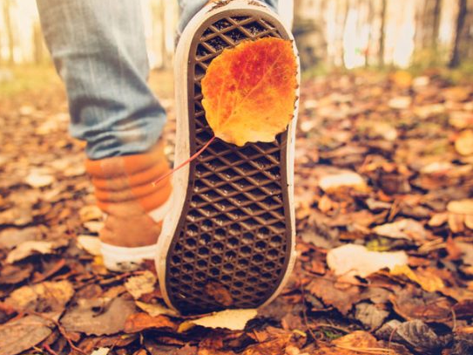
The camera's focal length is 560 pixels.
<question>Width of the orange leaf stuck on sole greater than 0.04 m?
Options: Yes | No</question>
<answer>Yes</answer>
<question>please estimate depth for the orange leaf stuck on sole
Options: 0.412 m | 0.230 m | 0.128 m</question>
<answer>0.412 m</answer>
